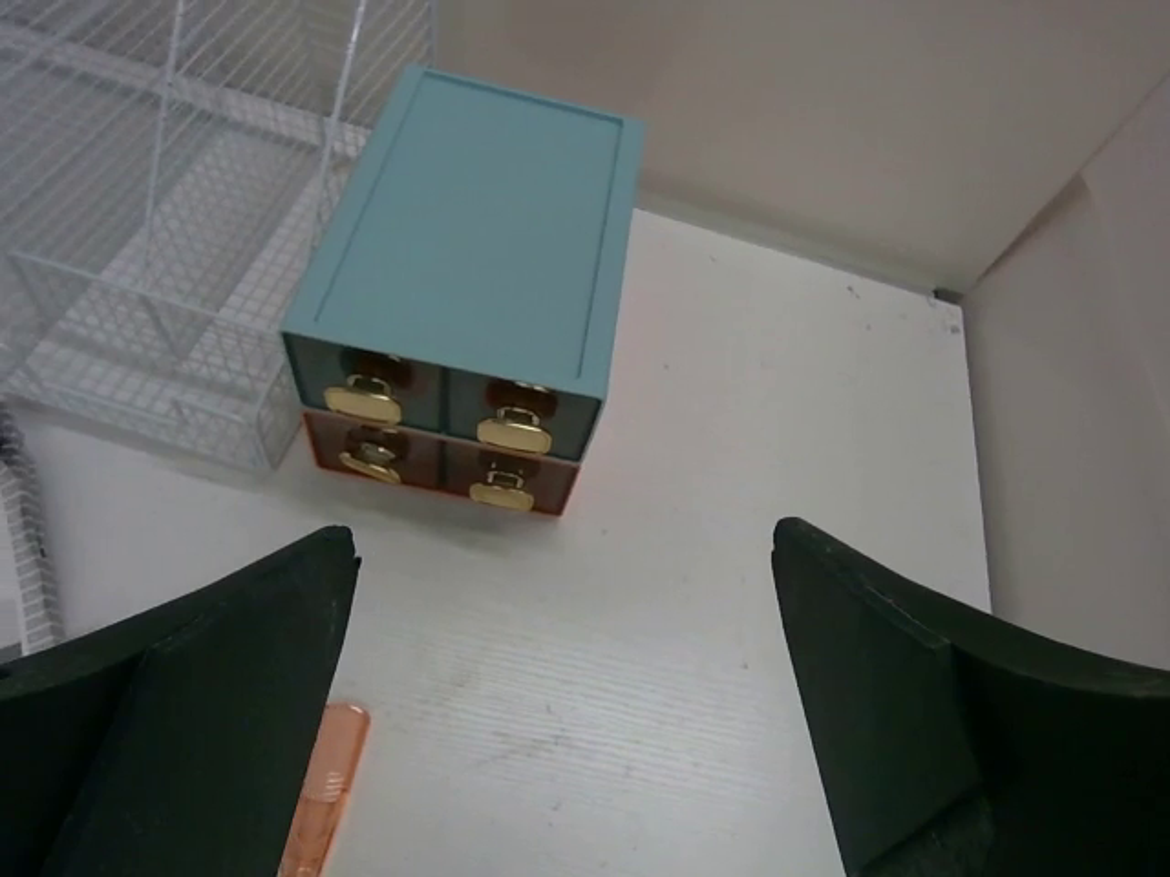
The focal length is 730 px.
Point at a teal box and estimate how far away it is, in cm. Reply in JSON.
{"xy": [452, 311], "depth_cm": 37.2}
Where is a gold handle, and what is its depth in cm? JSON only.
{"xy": [514, 430], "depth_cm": 37.2}
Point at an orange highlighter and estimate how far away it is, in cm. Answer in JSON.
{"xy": [335, 757], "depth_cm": 37.8}
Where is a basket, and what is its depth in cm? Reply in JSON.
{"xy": [112, 136], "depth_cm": 58.2}
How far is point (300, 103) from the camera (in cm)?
64.6
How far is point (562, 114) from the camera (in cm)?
47.0
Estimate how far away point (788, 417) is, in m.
0.567
